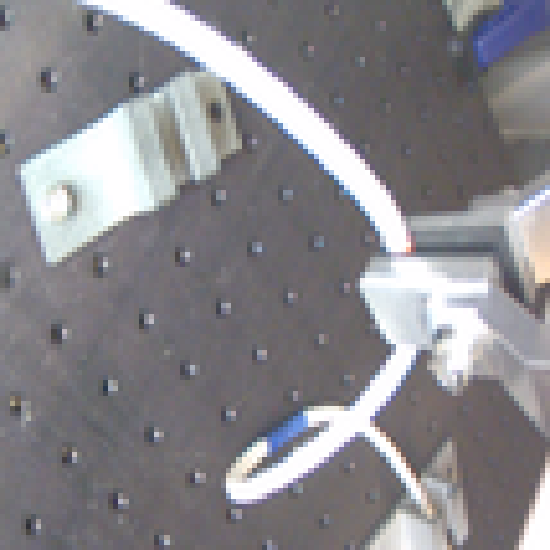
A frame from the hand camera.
What's the distance to point (197, 244) from the camera position?
[1] 22 centimetres
[2] 38 centimetres
[1]
How much farther from the viewer is point (310, 475) than point (100, 485)?
[1] 3 centimetres
[2] 6 centimetres
[2]
More than 80 centimetres between the camera and point (480, 172)?
[1] No
[2] Yes
[1]
How far does point (429, 465) lie from the point of view of this shot?
[1] 117 centimetres
[2] 31 centimetres
[3] 48 centimetres
[4] 75 centimetres
[2]
